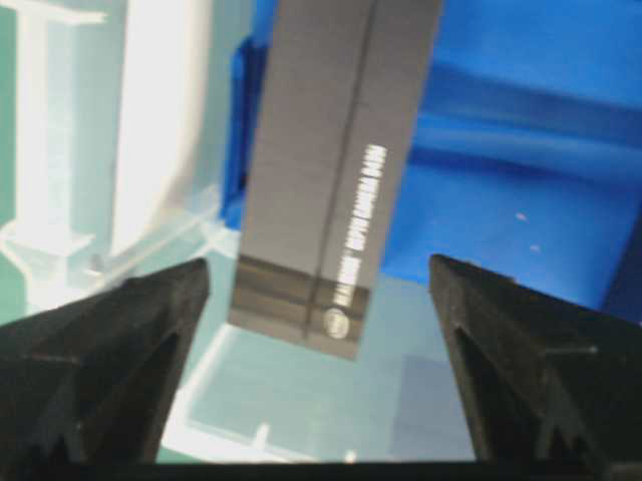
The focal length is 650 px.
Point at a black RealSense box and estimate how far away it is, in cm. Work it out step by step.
Location: (348, 60)
Endpoints: (254, 151), (399, 180)
Span in pixels = √((399 − 254)² + (180 − 151)²) = 148 px
Real span ≈ 5.1 cm
Depth = focal length × real span / span in pixels = 650 × 5.1 / 148 = 22.4 cm
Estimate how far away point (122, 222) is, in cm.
24.2
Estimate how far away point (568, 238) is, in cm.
30.1
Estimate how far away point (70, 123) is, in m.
0.200
